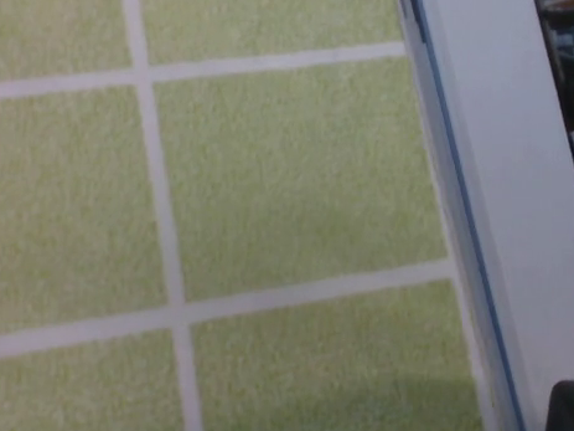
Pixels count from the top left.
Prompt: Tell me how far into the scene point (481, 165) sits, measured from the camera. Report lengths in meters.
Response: approx. 0.140 m

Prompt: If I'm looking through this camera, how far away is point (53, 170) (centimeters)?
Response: approx. 12.9 cm

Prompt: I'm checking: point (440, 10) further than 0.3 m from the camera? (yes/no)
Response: no

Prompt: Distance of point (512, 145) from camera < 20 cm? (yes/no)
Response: yes

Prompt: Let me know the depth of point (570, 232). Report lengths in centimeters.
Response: approx. 13.9 cm

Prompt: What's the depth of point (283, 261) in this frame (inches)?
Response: approx. 5.2 in

